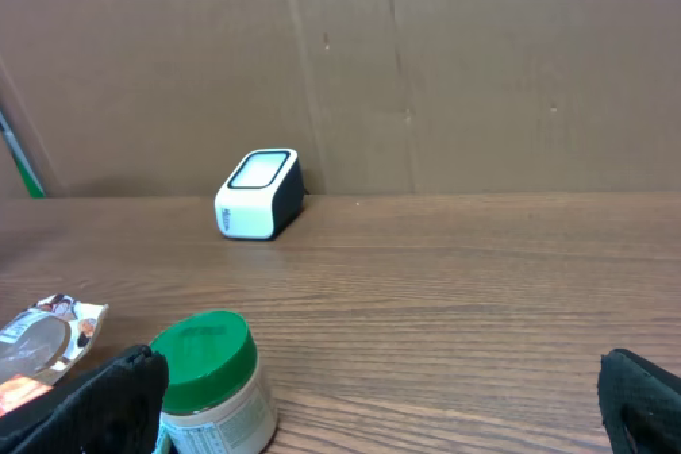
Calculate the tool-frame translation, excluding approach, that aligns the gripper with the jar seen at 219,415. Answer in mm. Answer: Left: 103 millimeters, down: 149 millimeters
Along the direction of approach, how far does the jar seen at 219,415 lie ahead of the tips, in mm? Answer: 113 millimeters
